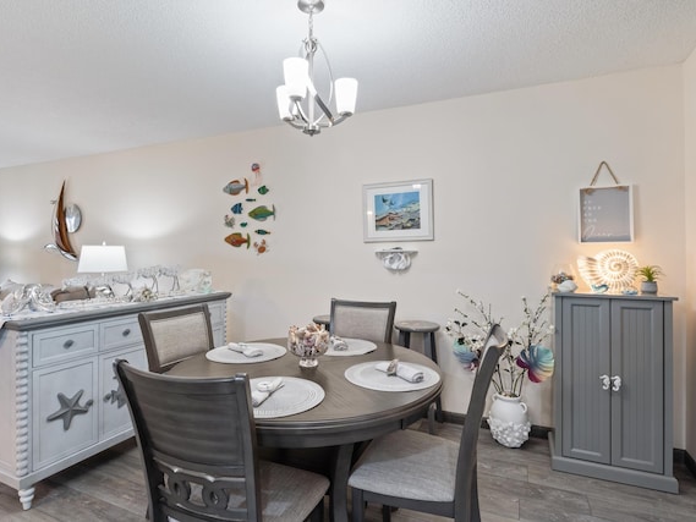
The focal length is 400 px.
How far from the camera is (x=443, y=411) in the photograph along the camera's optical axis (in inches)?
122

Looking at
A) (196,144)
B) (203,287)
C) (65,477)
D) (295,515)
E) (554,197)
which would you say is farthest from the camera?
(196,144)

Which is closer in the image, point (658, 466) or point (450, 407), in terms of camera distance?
point (658, 466)

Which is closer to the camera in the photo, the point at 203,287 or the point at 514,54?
the point at 514,54

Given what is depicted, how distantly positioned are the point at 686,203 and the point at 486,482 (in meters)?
2.05

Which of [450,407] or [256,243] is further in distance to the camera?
[256,243]

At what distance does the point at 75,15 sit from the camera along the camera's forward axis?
1904 mm

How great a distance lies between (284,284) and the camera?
12.0 ft

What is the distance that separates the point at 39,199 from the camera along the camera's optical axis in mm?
5121

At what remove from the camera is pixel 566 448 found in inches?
93.9

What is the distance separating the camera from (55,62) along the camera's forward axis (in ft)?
7.84

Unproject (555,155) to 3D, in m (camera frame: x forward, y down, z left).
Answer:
(2.76, -0.72, -1.42)

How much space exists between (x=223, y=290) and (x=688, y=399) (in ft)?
12.0

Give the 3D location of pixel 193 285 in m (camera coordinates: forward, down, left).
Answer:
(3.28, 0.20, 1.26)

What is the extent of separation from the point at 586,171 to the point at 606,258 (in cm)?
60

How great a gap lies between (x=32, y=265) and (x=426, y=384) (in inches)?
226

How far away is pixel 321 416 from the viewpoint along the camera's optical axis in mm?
1308

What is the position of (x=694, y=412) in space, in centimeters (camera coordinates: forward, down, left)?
(238, 89, -202)

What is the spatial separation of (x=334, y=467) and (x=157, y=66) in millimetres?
2443

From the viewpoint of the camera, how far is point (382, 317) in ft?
8.42

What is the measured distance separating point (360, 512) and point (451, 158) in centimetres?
241

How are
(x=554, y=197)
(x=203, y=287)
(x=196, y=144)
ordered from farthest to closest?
(x=196, y=144) > (x=203, y=287) > (x=554, y=197)

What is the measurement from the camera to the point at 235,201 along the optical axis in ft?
12.7
